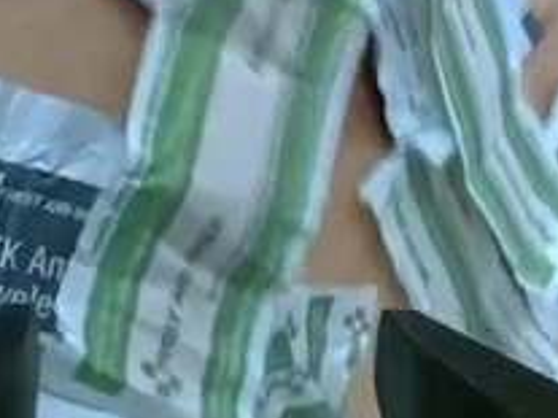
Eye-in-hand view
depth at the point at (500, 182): 0.198 metres.
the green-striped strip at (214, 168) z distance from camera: 0.123 metres.
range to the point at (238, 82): 0.127 metres.
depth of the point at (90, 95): 0.116 metres.
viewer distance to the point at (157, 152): 0.119 metres.
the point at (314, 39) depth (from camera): 0.134 metres.
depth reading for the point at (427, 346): 0.093 metres.
